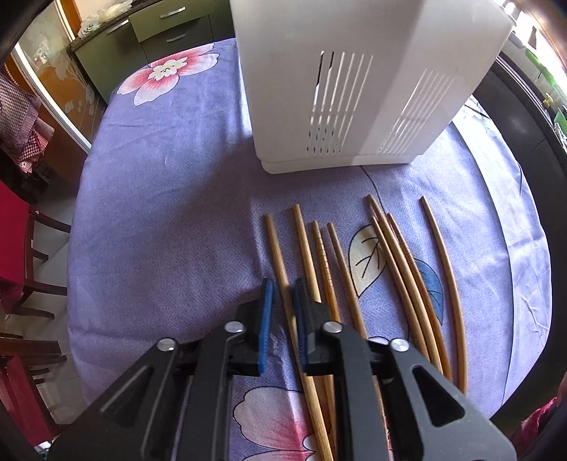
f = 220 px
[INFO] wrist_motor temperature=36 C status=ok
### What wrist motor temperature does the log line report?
The log line reports a wrist motor temperature of 36 C.

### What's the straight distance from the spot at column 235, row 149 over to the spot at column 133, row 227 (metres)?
0.100 metres

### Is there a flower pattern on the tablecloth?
Yes, the tablecloth has flowers on it.

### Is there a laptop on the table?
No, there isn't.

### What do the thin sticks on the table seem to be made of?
The thin sticks seem to be made of wood.

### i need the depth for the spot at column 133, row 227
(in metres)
0.141 metres

